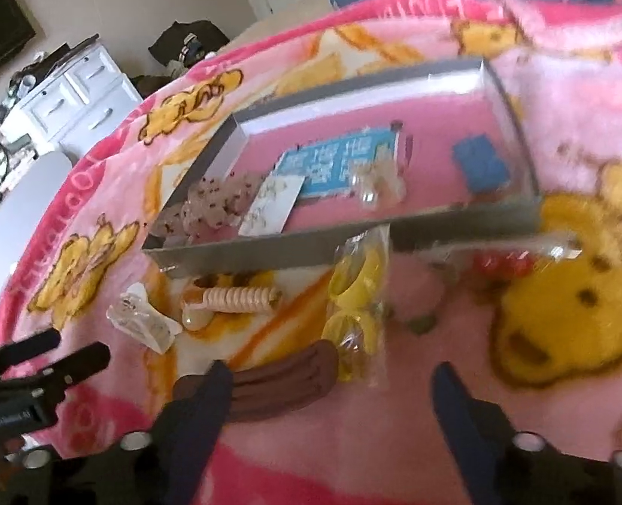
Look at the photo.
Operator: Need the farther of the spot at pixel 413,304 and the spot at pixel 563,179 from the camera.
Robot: the spot at pixel 563,179
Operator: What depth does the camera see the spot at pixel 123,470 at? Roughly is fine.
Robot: 0.06 m
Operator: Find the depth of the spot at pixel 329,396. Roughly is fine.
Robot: 0.18 m
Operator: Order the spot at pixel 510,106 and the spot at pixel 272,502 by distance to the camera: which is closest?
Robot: the spot at pixel 272,502
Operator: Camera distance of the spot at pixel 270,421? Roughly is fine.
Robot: 0.19 m
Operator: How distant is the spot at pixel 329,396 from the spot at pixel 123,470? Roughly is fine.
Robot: 0.14 m
